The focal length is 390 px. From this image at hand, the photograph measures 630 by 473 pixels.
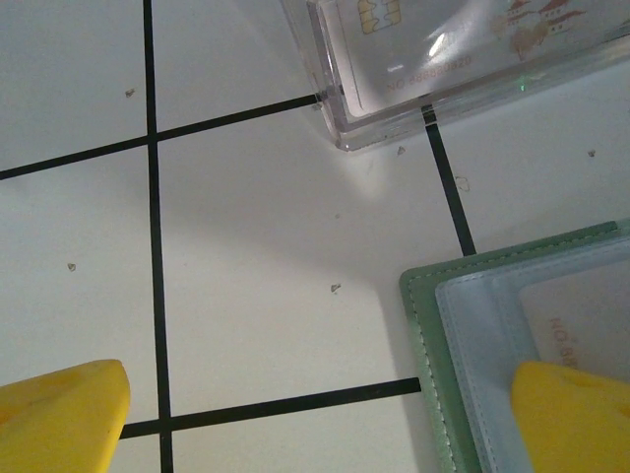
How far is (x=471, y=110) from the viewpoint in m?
0.129

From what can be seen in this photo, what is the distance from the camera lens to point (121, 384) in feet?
0.303

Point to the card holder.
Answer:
(425, 326)

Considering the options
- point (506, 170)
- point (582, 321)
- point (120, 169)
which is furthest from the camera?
point (120, 169)

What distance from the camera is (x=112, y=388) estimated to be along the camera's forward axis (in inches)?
3.47

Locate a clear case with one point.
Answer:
(443, 89)

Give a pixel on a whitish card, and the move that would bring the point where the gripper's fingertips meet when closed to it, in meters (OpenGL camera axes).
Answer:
(581, 315), offset (0.067, 0.014, -0.005)

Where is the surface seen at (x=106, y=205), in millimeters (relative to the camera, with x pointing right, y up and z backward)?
(-75, 12, -142)

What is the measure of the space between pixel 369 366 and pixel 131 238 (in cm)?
9.1

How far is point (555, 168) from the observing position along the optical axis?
120 mm

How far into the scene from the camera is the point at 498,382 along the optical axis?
10.2cm

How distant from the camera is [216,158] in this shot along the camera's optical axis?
0.140 meters

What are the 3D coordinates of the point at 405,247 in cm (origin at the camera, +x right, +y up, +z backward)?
(2.8, -0.3, -12.0)

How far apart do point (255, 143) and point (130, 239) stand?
56 millimetres

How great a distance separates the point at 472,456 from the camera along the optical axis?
10.0 cm

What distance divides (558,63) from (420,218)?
68 millimetres

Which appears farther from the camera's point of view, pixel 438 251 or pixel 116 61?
pixel 116 61

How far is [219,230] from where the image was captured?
132 mm

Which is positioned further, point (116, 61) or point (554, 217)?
point (116, 61)
